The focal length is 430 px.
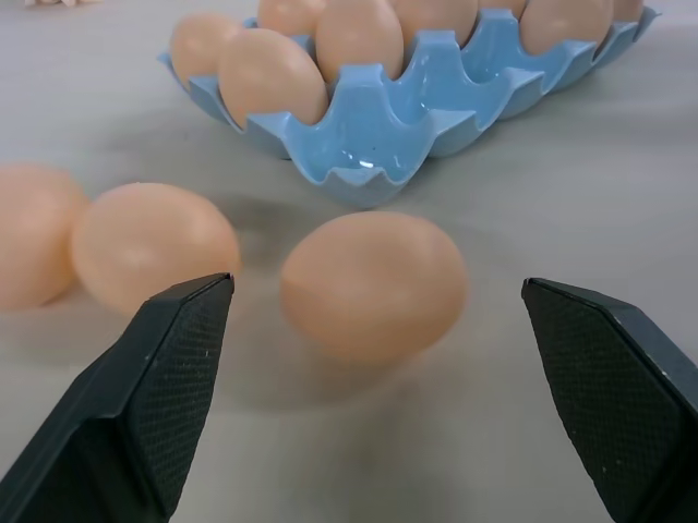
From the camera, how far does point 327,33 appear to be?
0.629 ft

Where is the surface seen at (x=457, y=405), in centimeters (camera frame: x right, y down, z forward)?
(2.9, 3.8, 11.4)

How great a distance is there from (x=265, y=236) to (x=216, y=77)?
74 mm

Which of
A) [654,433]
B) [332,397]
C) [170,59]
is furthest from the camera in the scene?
[170,59]

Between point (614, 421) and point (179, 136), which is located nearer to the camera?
point (614, 421)

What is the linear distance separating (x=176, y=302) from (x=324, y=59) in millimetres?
157

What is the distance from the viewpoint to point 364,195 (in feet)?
0.483

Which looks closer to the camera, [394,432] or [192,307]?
[192,307]

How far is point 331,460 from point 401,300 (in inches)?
1.74

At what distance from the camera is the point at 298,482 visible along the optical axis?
0.102m

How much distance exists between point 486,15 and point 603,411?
0.204 m

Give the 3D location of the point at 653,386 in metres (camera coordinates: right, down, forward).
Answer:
(0.044, 0.018, 0.061)

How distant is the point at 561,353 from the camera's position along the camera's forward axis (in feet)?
0.282

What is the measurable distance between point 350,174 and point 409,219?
32mm

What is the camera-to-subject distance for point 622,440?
0.067 metres

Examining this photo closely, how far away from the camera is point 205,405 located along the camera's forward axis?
0.084 meters

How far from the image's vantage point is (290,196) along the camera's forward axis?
18.3cm

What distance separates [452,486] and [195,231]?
91 mm

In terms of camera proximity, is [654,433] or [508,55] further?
[508,55]

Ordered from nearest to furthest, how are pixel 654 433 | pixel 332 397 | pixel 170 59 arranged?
pixel 654 433, pixel 332 397, pixel 170 59

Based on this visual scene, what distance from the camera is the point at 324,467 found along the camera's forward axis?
10.5cm

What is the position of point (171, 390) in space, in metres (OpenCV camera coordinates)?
(-0.028, 0.020, 0.068)

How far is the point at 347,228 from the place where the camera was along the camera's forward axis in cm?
11.0
